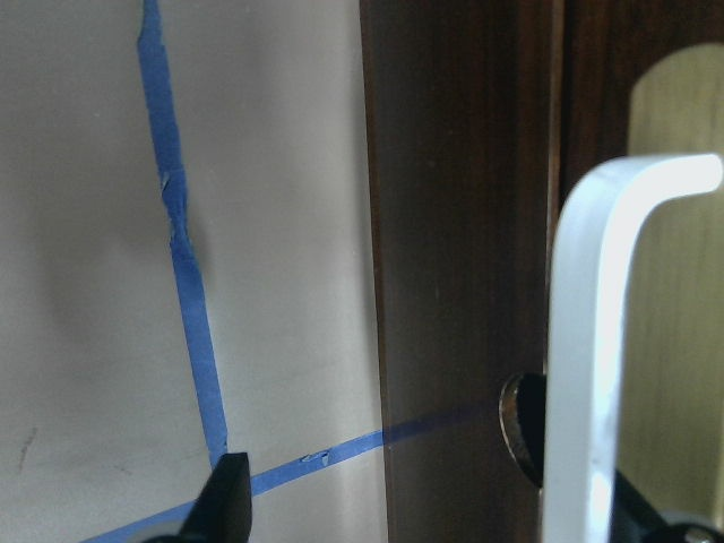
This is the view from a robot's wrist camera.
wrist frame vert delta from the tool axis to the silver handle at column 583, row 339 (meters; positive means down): -0.051
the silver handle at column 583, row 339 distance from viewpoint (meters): 0.102
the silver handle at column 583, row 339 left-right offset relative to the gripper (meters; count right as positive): 0.030
